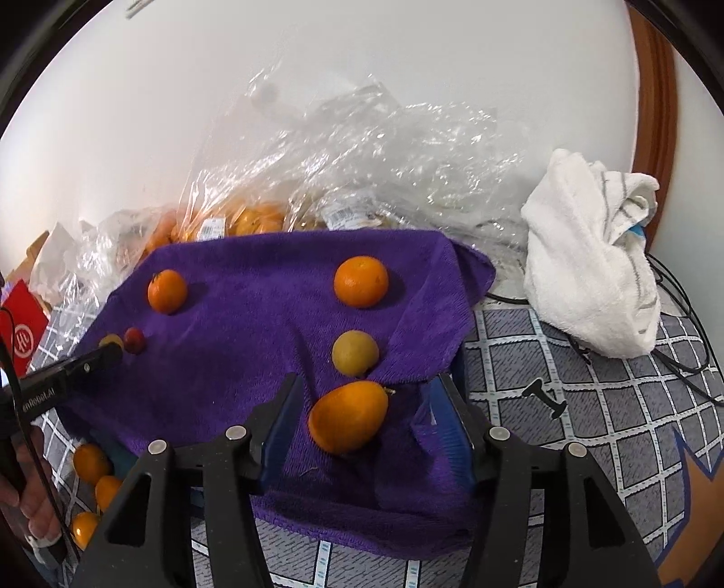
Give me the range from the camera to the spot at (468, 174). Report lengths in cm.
Estimated at 26.9 cm.

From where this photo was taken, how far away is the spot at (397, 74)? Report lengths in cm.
The spot at (397, 74) sits about 25.2 cm away.

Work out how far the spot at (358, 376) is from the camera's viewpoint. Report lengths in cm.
Estimated at 15.7 cm.

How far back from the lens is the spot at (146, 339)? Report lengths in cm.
It's about 19.9 cm away.

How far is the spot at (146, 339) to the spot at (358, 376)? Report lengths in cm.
Estimated: 20.6 cm.

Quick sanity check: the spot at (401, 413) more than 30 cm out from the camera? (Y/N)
N

